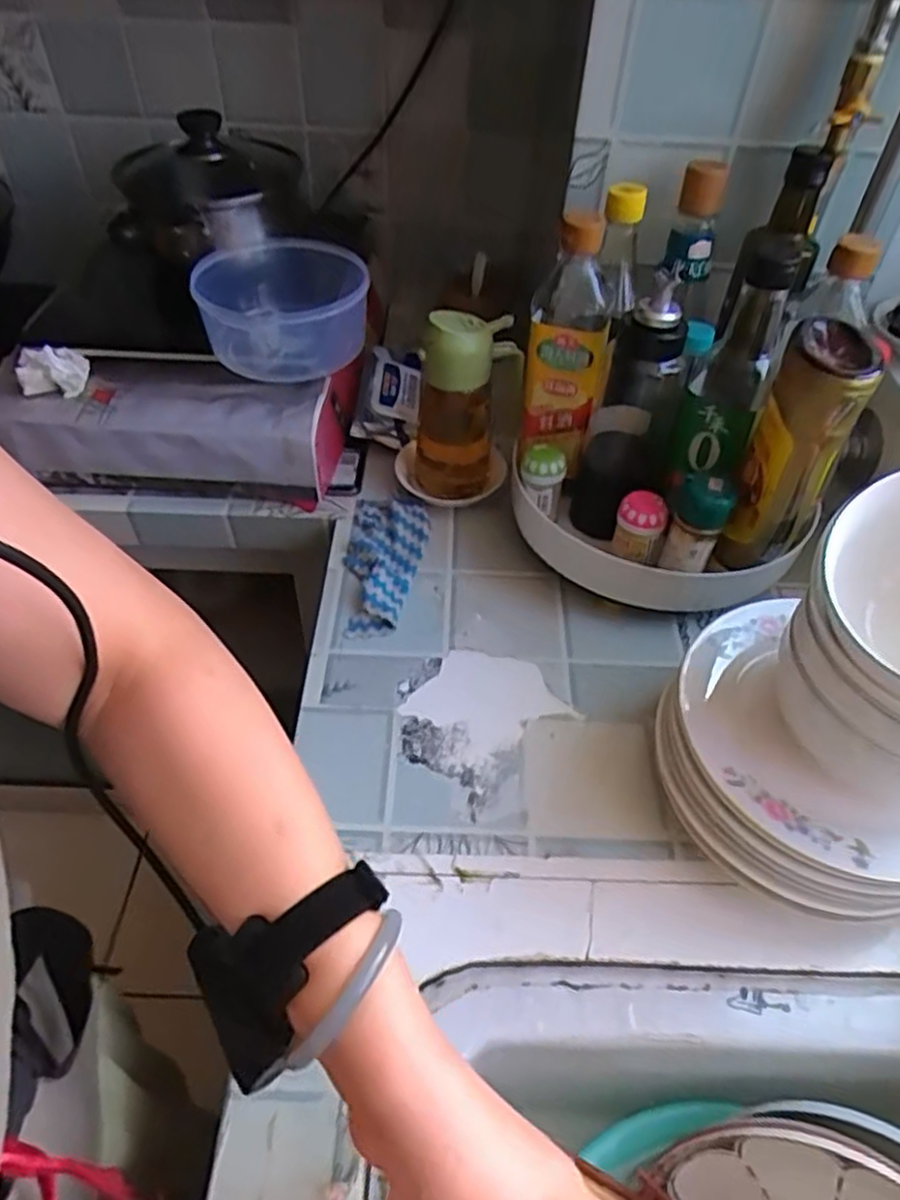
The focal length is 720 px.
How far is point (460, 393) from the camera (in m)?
0.640
